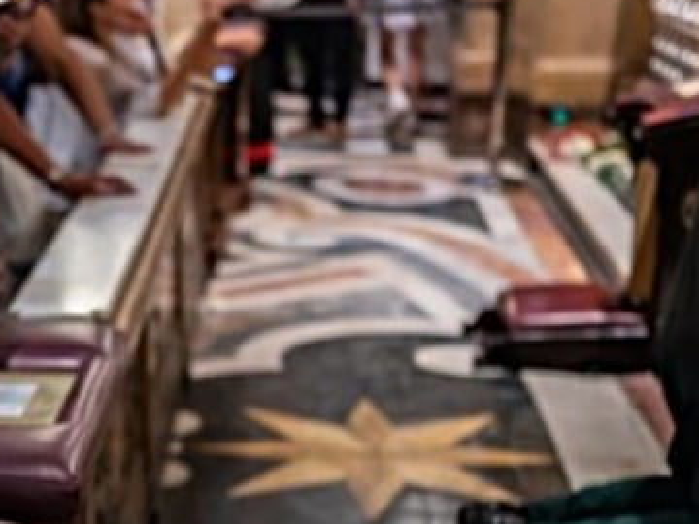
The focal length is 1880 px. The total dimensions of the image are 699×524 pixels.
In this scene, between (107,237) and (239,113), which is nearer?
(107,237)

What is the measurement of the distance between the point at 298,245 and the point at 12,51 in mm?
3390

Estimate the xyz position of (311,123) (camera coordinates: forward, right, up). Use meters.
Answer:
(12.33, -0.25, 0.90)

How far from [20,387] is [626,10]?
22.4 ft

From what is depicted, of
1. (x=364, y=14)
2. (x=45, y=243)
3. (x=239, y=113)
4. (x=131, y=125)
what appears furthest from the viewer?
(x=364, y=14)

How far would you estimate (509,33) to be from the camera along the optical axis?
33.6ft

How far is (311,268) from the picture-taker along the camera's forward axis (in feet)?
26.9

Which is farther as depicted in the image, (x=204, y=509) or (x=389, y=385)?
(x=389, y=385)

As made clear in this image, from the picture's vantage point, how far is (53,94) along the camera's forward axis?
5.85 m

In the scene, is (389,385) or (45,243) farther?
(389,385)

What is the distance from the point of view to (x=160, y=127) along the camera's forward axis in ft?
20.7

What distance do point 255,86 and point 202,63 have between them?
2.31m

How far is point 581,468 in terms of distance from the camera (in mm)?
5466

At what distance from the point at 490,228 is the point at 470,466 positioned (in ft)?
11.8

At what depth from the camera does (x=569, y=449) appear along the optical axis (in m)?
5.66

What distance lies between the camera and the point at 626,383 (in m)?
6.36

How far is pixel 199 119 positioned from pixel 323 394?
4.14 ft

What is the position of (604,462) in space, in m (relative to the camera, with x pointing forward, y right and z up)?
(5.52, 0.74, -0.58)

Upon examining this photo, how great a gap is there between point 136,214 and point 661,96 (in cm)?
249

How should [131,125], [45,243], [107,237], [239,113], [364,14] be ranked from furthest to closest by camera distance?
[364,14] → [239,113] → [131,125] → [45,243] → [107,237]

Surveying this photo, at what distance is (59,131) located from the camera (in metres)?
5.89

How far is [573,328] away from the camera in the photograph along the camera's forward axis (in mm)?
5596

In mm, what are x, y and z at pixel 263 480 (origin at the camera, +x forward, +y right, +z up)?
(5374, -247, -627)
